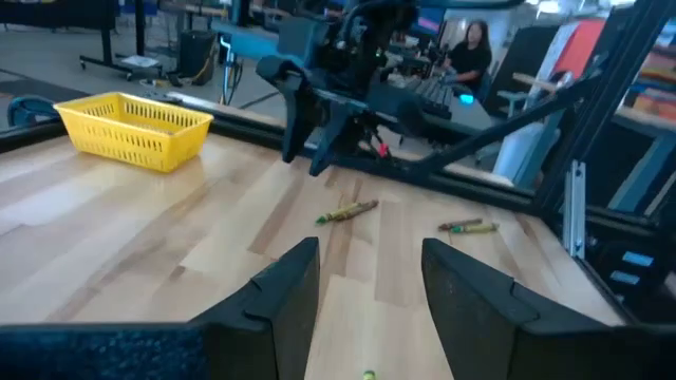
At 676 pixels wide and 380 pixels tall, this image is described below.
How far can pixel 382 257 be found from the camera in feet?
1.231

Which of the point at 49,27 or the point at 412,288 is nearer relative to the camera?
the point at 412,288

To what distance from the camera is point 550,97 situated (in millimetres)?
501

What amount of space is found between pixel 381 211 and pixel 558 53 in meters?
4.053

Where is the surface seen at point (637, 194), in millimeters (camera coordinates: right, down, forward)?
(1679, 9, 1916)

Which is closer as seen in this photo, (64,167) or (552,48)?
(64,167)

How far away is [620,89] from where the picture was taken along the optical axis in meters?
0.473

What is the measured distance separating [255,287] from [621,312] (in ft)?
1.533

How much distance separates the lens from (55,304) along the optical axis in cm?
23.8

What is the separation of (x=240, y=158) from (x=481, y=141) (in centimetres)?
37.9

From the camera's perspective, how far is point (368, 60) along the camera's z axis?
12.82 inches

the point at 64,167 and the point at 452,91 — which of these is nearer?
the point at 64,167

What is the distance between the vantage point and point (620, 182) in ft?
6.375

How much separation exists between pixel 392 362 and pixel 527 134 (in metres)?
3.049

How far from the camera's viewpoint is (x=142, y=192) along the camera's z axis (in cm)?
38.4

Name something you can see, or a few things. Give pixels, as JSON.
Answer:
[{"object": "person", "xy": [469, 50]}]

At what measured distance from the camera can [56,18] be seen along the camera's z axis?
13.274 feet

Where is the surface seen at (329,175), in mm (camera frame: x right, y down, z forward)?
(-19, -27, 539)
